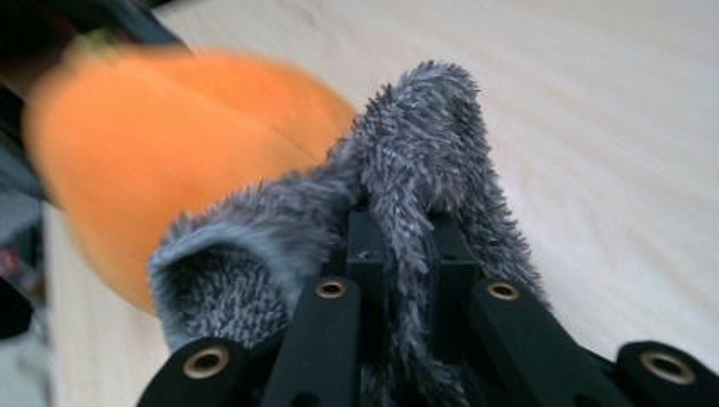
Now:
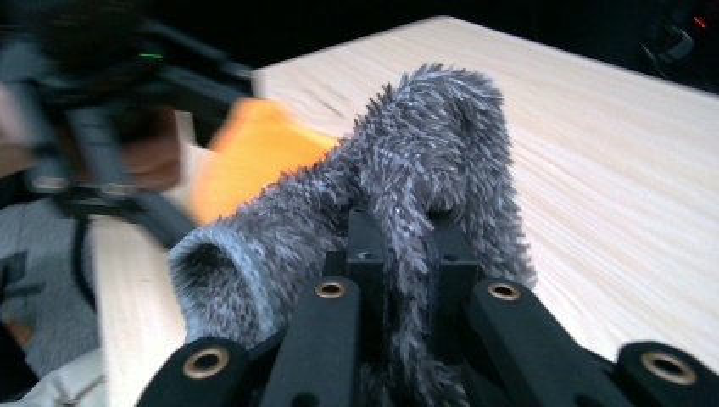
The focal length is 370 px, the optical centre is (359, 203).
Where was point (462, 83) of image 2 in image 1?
moved
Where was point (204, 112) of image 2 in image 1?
moved
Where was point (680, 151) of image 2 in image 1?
out of view
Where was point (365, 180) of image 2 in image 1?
moved
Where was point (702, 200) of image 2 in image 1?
out of view
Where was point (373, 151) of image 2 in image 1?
moved
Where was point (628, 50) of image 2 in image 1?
out of view
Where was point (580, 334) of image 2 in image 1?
[587, 229]
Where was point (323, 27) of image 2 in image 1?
out of view
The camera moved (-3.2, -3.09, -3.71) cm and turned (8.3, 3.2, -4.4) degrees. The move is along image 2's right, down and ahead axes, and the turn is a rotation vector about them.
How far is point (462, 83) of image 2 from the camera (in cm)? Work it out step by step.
Same point in image 1: it moved, so can't triangulate
Depth by eye ~ 9.4 cm
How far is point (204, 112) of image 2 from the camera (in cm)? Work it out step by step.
Same point in image 1: it moved, so can't triangulate
Depth by eye ~ 18.4 cm
